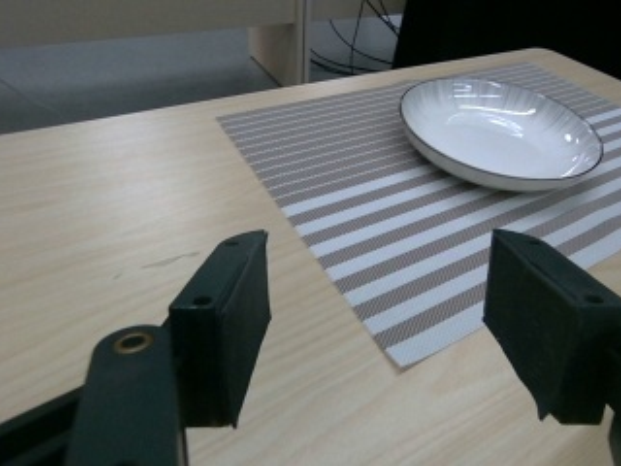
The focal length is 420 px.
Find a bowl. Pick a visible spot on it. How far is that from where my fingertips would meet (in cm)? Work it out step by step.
Where the fingertips would meet: pixel (383, 261), depth ≈ 11.4 cm
Bowl: pixel (499, 133), depth ≈ 42.7 cm
Ahead = object depth − fingertip depth = 42.7 − 11.4 = 31.3 cm
Right of the fingertips ≈ 14.5 cm
Down from the fingertips ≈ -11.0 cm
Straight-line distance = √(ahead² + right² + down²) = √(31.3² + 14.5² + (-11.0)²) = 36.2 cm
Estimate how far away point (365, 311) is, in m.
0.255
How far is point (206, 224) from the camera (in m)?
0.298
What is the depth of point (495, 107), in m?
0.444
